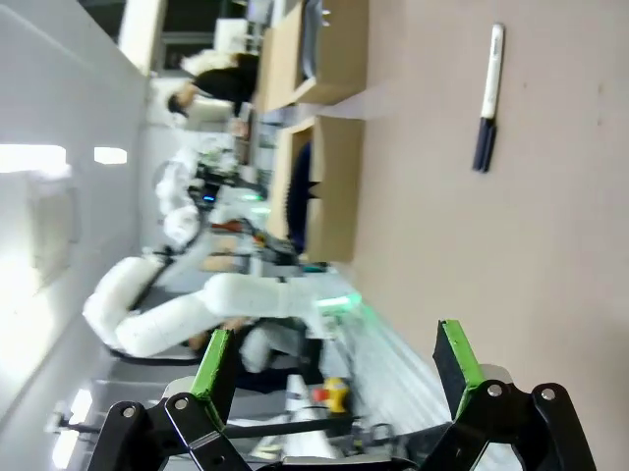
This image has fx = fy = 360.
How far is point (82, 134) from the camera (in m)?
2.848
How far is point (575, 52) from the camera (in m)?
0.179
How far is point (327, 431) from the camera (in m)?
0.925
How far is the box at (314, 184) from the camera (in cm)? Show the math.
Physical size ≈ 23.3 cm
Edge pixels: (308, 260), (321, 117)
Size in the image = √((321 − 308)² + (260 − 117)²) = 144 px
Distance from the camera = focal length × physical size / size in the image = 360 × 23.3 / 144 = 58.2 cm
